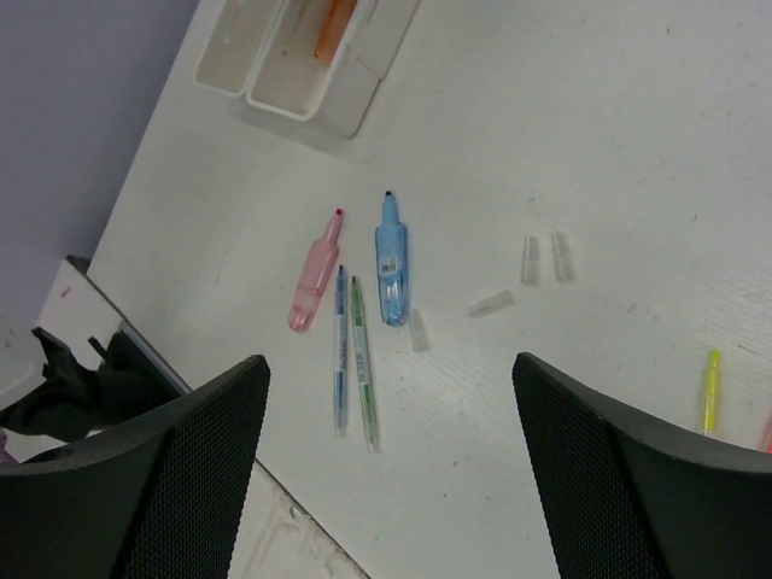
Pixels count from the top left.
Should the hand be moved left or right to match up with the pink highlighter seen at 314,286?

The pink highlighter seen at 314,286? left.

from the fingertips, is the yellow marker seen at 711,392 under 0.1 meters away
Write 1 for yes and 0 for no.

0

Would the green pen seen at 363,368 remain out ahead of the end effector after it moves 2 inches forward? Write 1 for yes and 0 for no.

1

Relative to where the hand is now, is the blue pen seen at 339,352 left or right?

Left, I think.

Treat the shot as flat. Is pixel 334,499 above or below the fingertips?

Pixel 334,499 appears below the fingertips in the shot.

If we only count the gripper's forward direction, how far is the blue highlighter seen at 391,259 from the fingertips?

That'd be 18 centimeters.

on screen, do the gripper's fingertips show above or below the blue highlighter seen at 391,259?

The gripper's fingertips appear below the blue highlighter seen at 391,259 in the image.

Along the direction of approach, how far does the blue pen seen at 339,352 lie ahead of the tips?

Roughly 14 centimeters.

